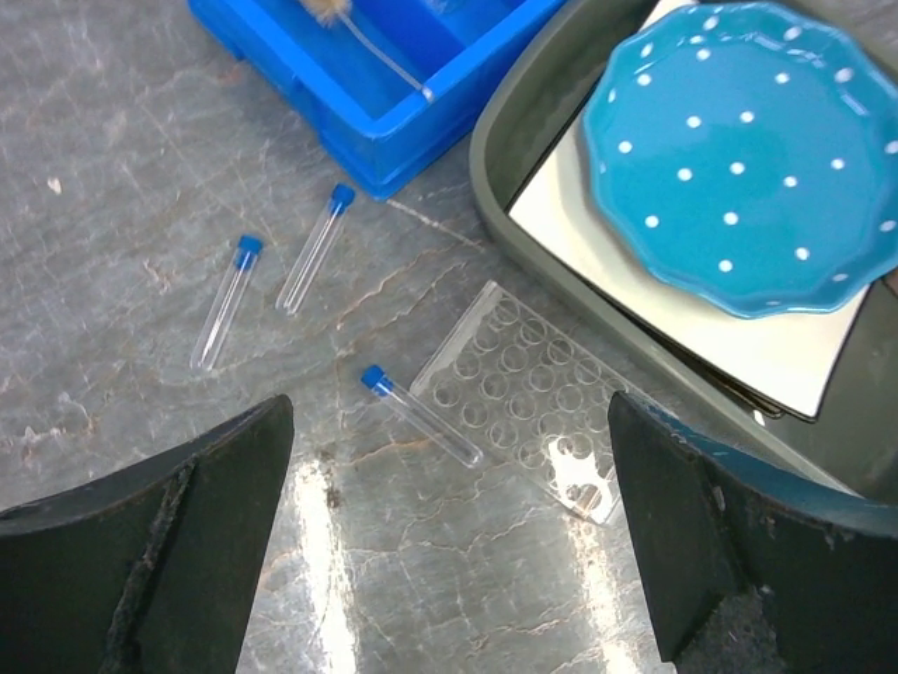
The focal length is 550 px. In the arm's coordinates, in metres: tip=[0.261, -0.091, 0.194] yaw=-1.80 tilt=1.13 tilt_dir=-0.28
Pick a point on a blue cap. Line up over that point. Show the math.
Blue cap: pixel (344, 195)
Going straight down, the gripper lands at: (424, 447)
Gap right in the picture ≈ -0.051 m
Gap up in the picture ≈ 0.150 m
Picture right, in the arm's axes = (cos(yaw), sin(yaw)) = (cos(-1.80), sin(-1.80)) = (-0.227, -0.974)
Picture up, in the arm's axes = (-sin(yaw), cos(yaw)) = (0.974, -0.227)
Move = gap right × picture right + gap up × picture up = -0.051 × (-0.227, -0.974) + 0.150 × (0.974, -0.227) = (0.158, 0.016) m
New position = tip + move = (0.261, -0.091) + (0.158, 0.016) = (0.419, -0.075) m
Length of the move = √(0.158² + 0.016²) = 0.159 m
Lined up already (within 0.02 m)? 0.159 ≥ 0.02, so no
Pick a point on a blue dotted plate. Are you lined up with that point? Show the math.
Blue dotted plate: pixel (740, 122)
Going straight down, the gripper lands at: (424, 447)
Gap right in the picture ≈ 0.186 m
Gap up in the picture ≈ 0.188 m
Picture right, in the arm's axes = (cos(yaw), sin(yaw)) = (cos(-1.80), sin(-1.80)) = (-0.227, -0.974)
Picture up, in the arm's axes = (-sin(yaw), cos(yaw)) = (0.974, -0.227)
Move = gap right × picture right + gap up × picture up = 0.186 × (-0.227, -0.974) + 0.188 × (0.974, -0.227) = (0.141, -0.224) m
New position = tip + move = (0.261, -0.091) + (0.141, -0.224) = (0.402, -0.315) m
Length of the move = √(0.141² + (-0.224)²) = 0.265 m
Lined up (within 0.02 m)? 0.265 ≥ 0.02, so no
